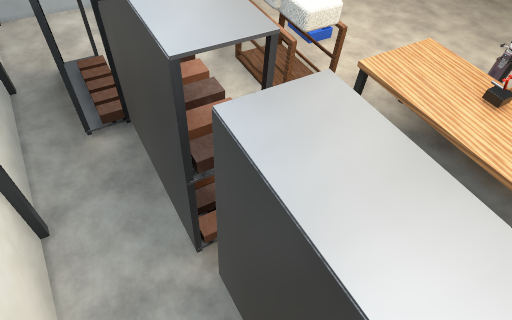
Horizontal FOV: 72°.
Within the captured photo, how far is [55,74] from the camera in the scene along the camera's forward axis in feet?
13.701

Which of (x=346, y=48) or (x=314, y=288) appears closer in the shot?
(x=314, y=288)

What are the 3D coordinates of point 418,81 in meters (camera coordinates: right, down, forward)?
(1.469, -0.710, 3.174)

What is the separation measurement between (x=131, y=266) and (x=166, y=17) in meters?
1.913

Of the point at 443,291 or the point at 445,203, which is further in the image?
the point at 445,203

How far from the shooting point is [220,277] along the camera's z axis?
2701 mm

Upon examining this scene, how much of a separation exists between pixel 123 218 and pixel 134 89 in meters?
1.105

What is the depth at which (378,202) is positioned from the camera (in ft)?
3.783

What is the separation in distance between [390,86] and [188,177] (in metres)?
2.037

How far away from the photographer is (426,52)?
11.499 feet

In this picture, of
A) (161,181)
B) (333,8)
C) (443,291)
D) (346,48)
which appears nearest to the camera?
(443,291)

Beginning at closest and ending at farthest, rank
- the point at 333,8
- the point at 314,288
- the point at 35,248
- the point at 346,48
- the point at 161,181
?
1. the point at 314,288
2. the point at 35,248
3. the point at 161,181
4. the point at 333,8
5. the point at 346,48

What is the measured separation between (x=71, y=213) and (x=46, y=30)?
1.481 m

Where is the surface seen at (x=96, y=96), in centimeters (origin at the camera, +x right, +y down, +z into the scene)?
(-167.4, -66.6, 368.3)

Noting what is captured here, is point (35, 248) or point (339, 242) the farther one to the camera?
point (35, 248)

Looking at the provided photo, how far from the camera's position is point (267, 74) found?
1.819 m

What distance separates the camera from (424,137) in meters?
3.865

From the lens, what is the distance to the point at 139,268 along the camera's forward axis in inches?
106.60

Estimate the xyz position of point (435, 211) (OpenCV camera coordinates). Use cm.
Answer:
(58.5, 16.8, 114.4)

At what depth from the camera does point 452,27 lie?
5.555 meters

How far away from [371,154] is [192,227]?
158.4 centimetres

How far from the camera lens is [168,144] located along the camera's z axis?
2.169 meters

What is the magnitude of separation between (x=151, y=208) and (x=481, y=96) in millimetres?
3056
